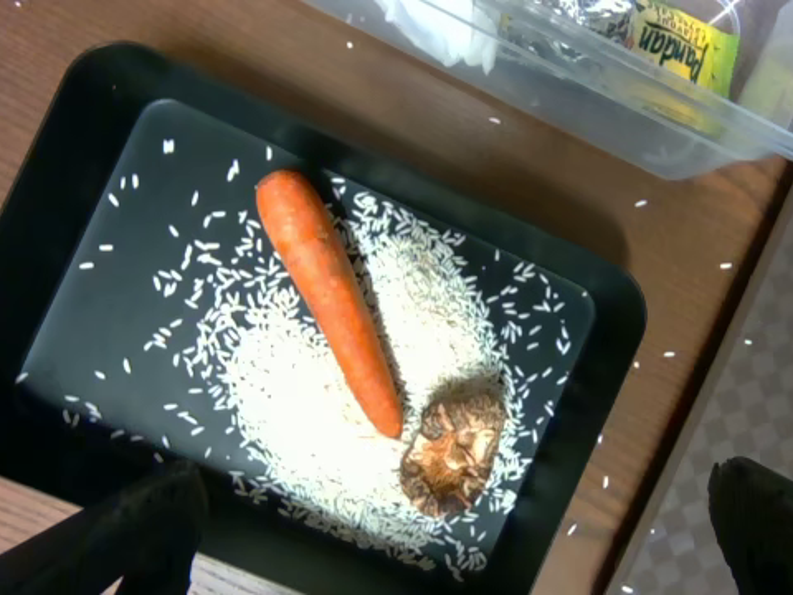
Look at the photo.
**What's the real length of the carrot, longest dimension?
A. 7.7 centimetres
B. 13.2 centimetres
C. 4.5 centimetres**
B

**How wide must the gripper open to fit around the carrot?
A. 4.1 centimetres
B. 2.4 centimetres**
B

